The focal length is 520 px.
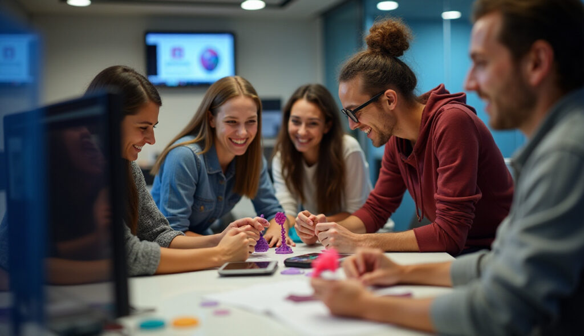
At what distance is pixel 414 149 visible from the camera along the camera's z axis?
1.98m

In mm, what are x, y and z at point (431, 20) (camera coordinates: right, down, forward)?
(1159, -1228, 4301)

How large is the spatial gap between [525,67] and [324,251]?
0.99m

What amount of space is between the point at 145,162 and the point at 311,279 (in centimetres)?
464

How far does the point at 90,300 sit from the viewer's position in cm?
101

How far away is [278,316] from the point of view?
105 centimetres

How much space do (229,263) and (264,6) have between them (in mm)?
4354

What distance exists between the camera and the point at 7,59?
97cm

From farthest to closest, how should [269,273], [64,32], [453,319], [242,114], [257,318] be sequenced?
[64,32]
[242,114]
[269,273]
[257,318]
[453,319]

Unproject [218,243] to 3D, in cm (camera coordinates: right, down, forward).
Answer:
(-26, 27, 184)

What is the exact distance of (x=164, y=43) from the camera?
5664 mm

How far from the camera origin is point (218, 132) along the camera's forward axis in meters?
2.49

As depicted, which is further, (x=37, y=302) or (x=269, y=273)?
(x=269, y=273)

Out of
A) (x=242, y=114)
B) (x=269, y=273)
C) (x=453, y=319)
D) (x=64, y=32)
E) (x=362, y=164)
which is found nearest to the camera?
(x=453, y=319)

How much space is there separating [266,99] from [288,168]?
9.94 feet

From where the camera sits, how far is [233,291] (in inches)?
50.0

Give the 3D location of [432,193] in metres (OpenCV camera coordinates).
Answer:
(0.55, 0.10, 2.01)

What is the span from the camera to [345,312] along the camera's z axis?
39.9 inches

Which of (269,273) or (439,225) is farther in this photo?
(439,225)

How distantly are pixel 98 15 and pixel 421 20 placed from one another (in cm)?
344

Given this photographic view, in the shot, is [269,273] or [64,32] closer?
[269,273]

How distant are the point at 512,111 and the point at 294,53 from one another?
5.38m

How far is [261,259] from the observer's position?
172cm
